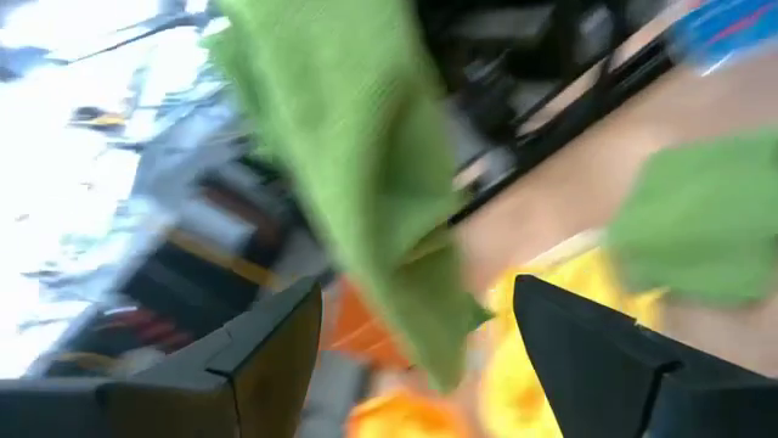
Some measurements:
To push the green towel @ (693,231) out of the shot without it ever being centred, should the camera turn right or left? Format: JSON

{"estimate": "left"}

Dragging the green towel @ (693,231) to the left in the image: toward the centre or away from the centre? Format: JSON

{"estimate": "toward the centre"}

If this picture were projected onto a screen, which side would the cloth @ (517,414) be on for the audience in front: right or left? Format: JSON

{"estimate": "right"}

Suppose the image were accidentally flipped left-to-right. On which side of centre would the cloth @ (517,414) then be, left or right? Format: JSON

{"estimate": "left"}

